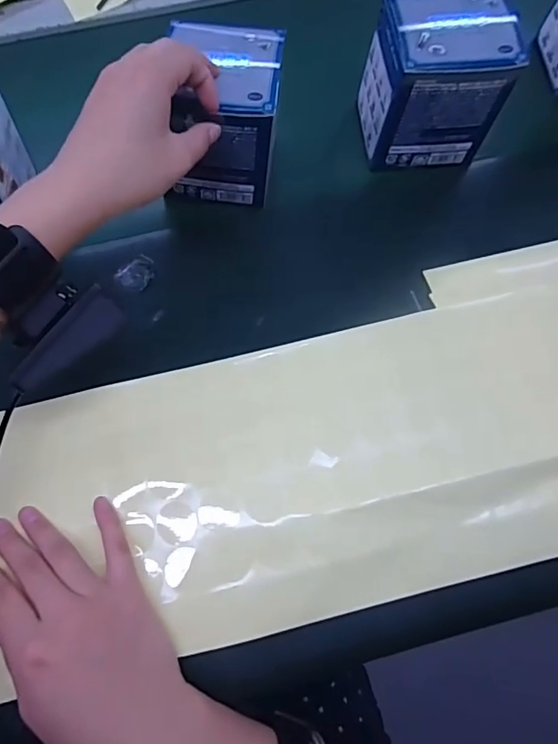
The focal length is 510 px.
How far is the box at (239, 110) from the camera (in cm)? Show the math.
Edges: (228, 26), (212, 202)
Actual size ≈ 12.8 cm
Apparent size = √((228 - 212)² + (202 - 26)²) = 177 px
Distance from the camera = focal length · actual size / apparent size = 510 · 12.8 / 177 = 36.9 cm
